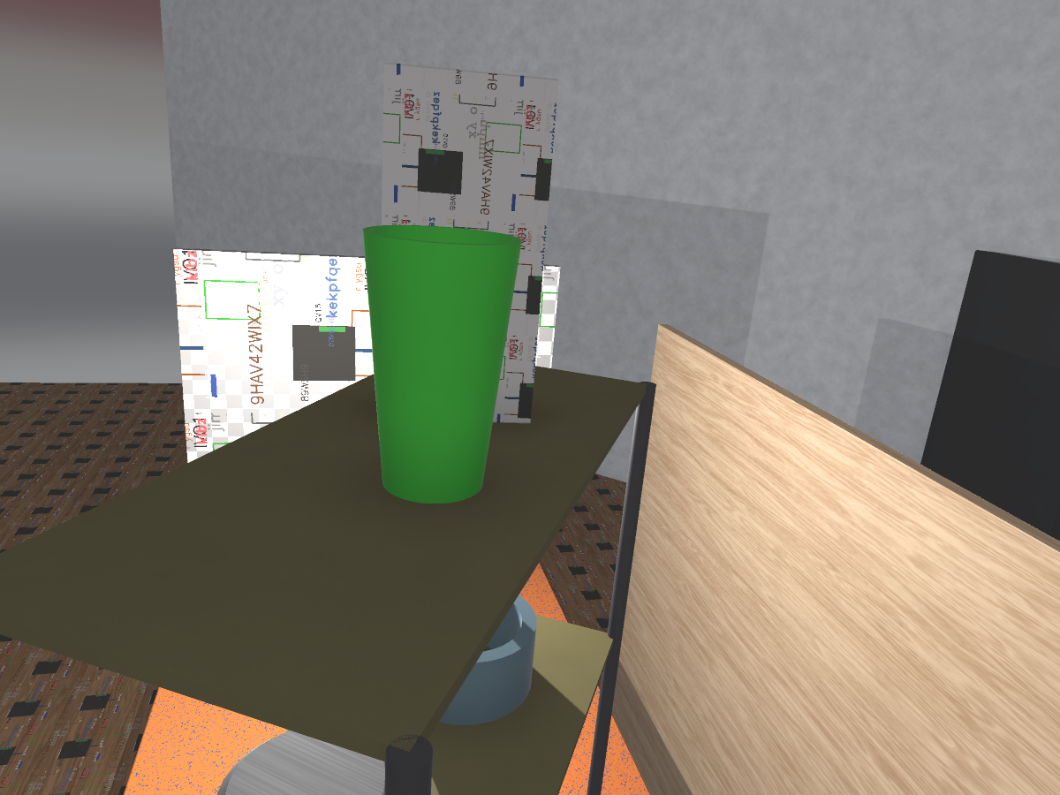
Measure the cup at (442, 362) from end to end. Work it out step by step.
Physical size ≈ 12.4 cm
Edges: (442, 227), (442, 503)
Size in pixels = 503 - 227 = 276 px
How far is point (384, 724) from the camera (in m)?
0.20
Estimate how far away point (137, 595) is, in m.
0.24
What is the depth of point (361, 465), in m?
0.35
